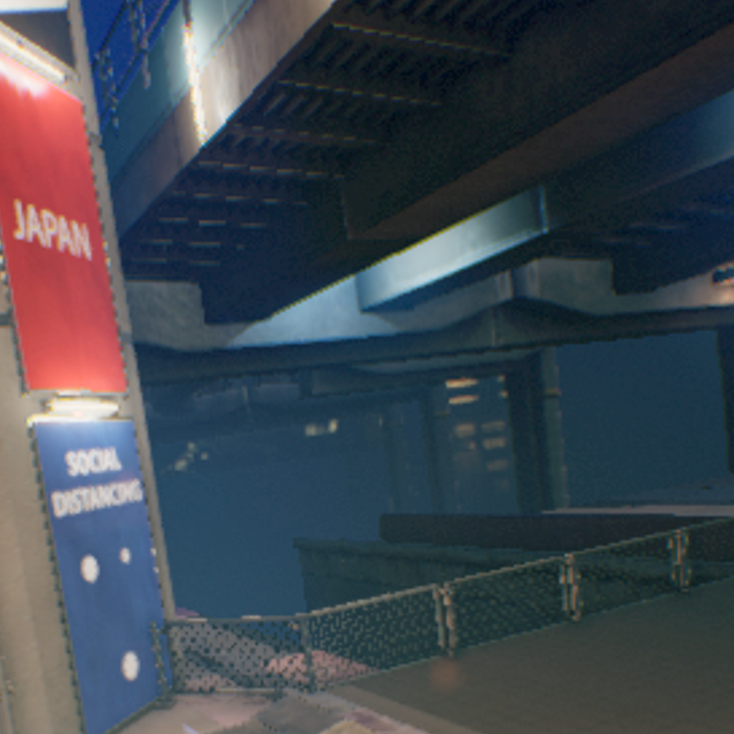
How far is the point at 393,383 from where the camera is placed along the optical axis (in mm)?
49591

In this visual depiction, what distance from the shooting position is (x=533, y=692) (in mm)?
10661

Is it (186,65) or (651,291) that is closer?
(186,65)

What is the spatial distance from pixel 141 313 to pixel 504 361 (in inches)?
1182

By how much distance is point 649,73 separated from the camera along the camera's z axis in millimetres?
12969

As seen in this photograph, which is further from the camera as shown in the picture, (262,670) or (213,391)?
(213,391)

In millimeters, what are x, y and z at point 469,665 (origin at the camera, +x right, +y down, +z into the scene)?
(1496, 4406, 12243)

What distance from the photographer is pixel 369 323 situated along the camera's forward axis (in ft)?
97.5

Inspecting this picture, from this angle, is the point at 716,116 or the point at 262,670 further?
the point at 716,116

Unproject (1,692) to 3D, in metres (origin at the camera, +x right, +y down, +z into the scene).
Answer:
(-4.32, 3.80, 9.18)

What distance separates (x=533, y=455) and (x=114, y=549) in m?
44.4

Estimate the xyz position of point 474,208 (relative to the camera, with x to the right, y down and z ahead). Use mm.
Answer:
(1979, -2857, 18473)

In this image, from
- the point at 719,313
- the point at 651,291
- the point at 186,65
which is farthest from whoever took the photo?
the point at 719,313

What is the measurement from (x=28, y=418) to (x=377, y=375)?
37220 millimetres

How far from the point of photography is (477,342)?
33.7m

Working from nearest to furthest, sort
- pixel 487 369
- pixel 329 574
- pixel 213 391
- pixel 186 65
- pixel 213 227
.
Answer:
pixel 186 65 → pixel 213 227 → pixel 329 574 → pixel 487 369 → pixel 213 391

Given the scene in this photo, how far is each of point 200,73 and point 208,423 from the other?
56760mm

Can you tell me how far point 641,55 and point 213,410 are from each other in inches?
2368

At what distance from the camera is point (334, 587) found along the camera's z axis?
102 feet

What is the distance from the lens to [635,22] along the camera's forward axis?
13030 mm

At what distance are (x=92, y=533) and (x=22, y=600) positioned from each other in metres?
1.74

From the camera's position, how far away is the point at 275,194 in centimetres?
2064

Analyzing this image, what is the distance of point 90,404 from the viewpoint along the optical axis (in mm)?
12193
